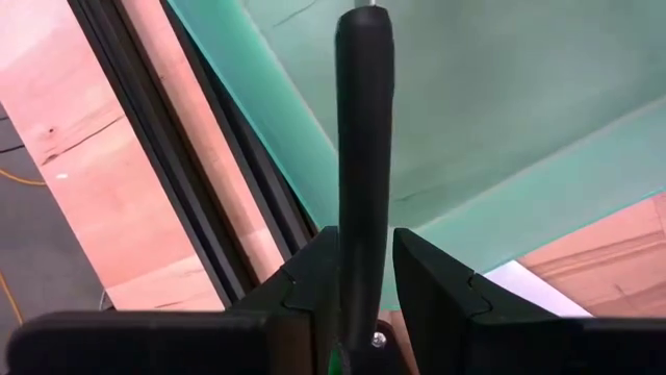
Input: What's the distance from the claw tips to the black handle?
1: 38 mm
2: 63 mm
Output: 2
